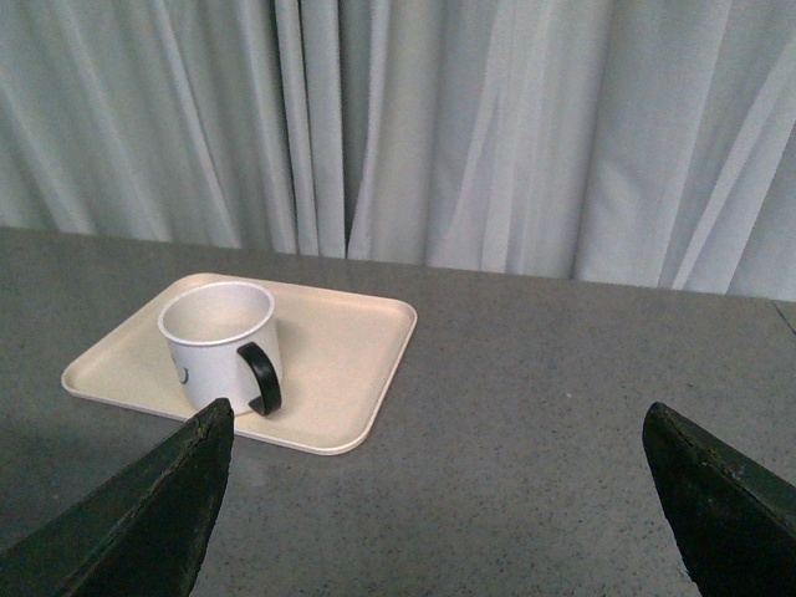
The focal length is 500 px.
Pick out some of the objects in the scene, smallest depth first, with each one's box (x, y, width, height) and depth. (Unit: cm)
- white mug: [158, 281, 124, 134], 46.7 cm
- white curtain: [0, 0, 796, 300], 49.7 cm
- beige tray: [61, 274, 356, 181], 50.5 cm

